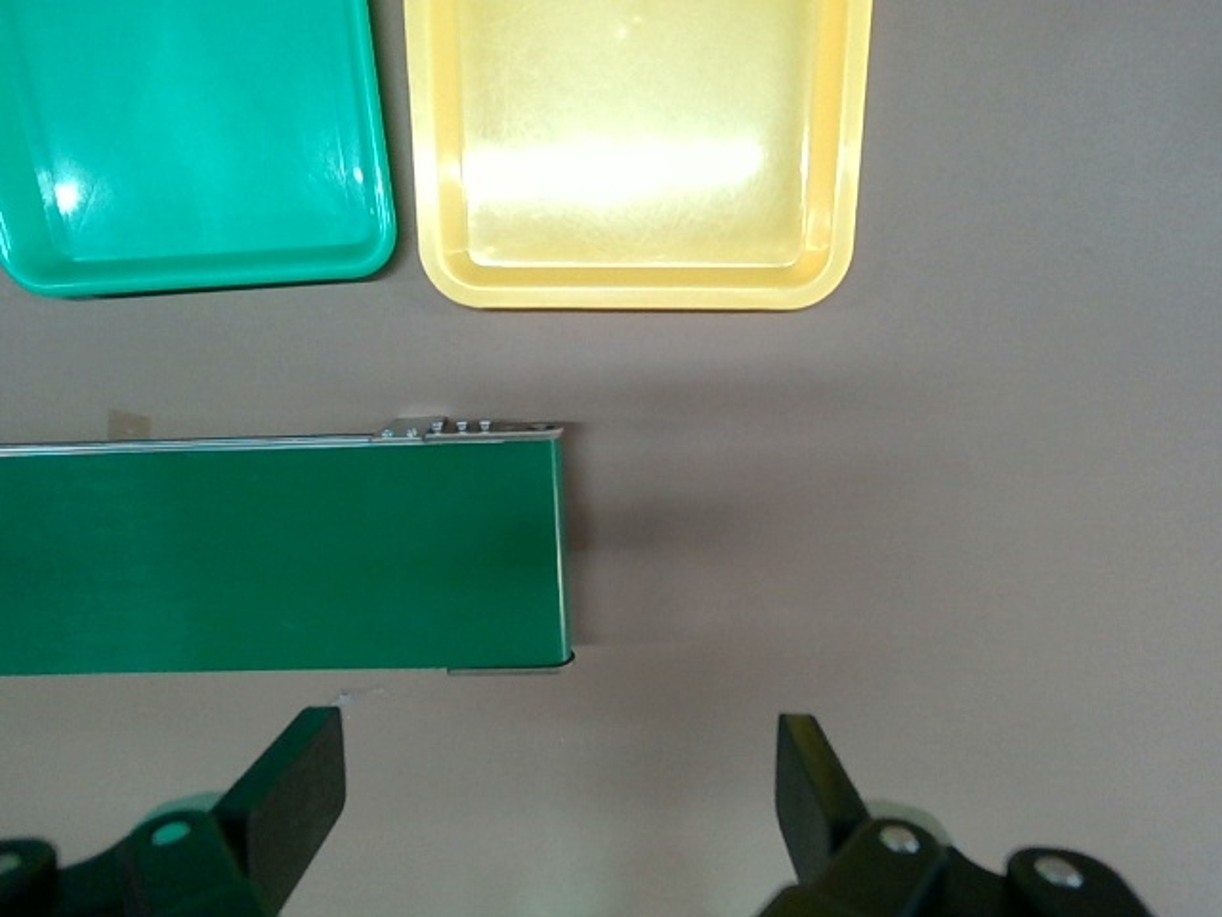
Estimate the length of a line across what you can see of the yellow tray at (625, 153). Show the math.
Physical size ≈ 26.4 cm
Edge pixels: (415, 154), (858, 154)
Apparent size = 858 - 415 = 443 px
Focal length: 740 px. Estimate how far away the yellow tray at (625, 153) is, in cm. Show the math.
Depth = focal length · physical size / apparent size = 740 · 26.4 / 443 = 44.1 cm
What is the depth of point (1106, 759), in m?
0.57
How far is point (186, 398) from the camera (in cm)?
50.7
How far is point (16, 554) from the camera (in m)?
0.46
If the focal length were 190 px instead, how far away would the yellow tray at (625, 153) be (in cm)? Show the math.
Depth = focal length · physical size / apparent size = 190 · 26.4 / 443 = 11.3 cm
